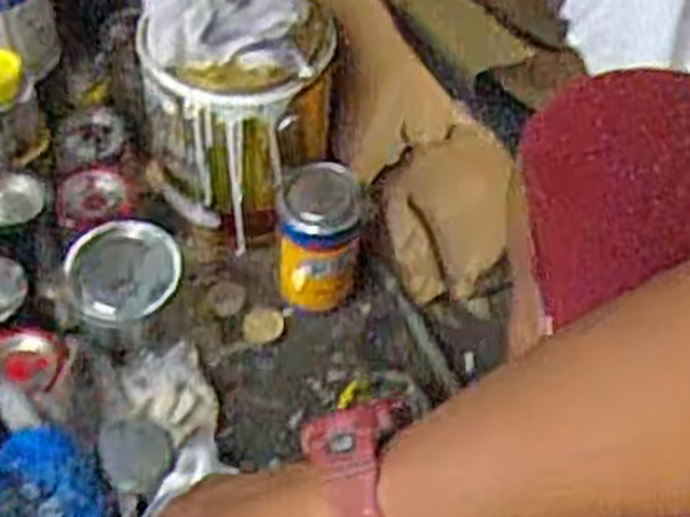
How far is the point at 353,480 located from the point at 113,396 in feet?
1.396

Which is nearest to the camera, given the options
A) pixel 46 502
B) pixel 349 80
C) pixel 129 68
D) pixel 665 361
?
pixel 665 361

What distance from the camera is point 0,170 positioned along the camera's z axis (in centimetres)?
89.3

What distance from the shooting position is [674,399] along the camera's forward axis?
365mm

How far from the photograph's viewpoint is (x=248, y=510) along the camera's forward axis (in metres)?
0.443

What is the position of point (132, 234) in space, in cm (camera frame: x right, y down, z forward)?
(-17.5, -2.0, 80.1)

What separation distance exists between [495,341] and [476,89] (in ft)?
0.763

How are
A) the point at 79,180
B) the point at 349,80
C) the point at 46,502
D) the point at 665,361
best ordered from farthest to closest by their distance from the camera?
1. the point at 79,180
2. the point at 349,80
3. the point at 46,502
4. the point at 665,361

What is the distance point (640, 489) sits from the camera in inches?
14.68

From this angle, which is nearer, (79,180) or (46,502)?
(46,502)

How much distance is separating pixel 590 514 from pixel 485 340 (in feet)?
1.691

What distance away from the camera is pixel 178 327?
2.816ft

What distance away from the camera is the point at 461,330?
903mm

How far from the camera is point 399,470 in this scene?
420 millimetres

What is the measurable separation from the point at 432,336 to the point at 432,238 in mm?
92

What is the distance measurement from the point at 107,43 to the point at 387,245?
368 mm

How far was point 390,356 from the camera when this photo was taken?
897 mm

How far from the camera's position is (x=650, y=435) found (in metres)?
0.369

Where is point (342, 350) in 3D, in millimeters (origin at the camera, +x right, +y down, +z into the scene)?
(-3, 83, 883)

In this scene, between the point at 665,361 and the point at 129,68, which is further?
the point at 129,68

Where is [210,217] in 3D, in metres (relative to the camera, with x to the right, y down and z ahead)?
(-0.124, -0.038, 0.902)

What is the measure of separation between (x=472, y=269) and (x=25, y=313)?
1.281 ft

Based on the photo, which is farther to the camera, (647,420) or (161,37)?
(161,37)
